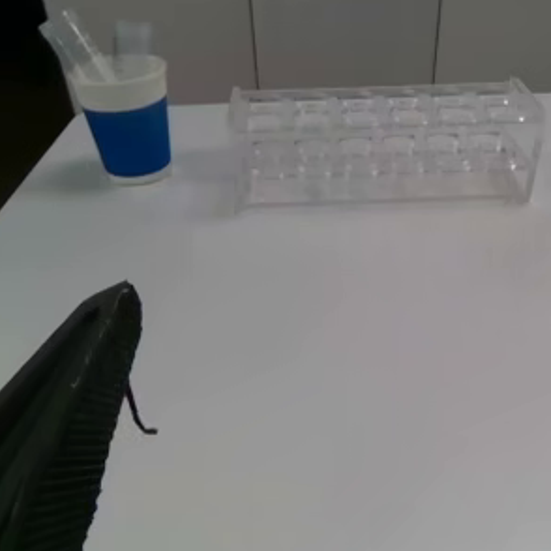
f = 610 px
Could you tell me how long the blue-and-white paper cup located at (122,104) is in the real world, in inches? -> 4.2in.
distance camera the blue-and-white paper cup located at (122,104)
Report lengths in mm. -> 480mm.
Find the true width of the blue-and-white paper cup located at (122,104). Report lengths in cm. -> 6.3cm.
